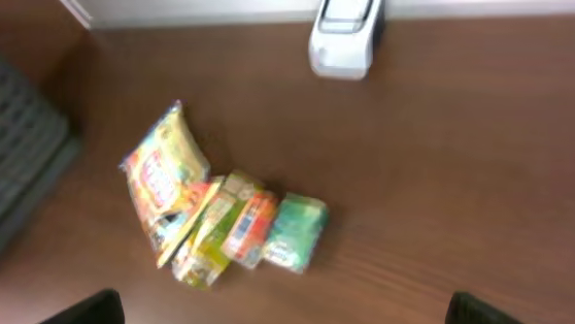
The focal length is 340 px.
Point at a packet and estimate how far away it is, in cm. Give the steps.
Pixel: (164, 166)
Edge pixels: (132, 198), (208, 169)
Size in pixels = √((208 - 132)² + (198 - 169)²) = 81 px
True size ≈ 11.8 cm
Distance = focal length × true size / size in pixels = 340 × 11.8 / 81 = 49.5 cm
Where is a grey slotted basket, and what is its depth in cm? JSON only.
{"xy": [17, 144], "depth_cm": 55.7}
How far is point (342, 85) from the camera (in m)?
0.51
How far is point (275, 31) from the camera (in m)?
0.64
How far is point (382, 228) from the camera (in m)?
0.38
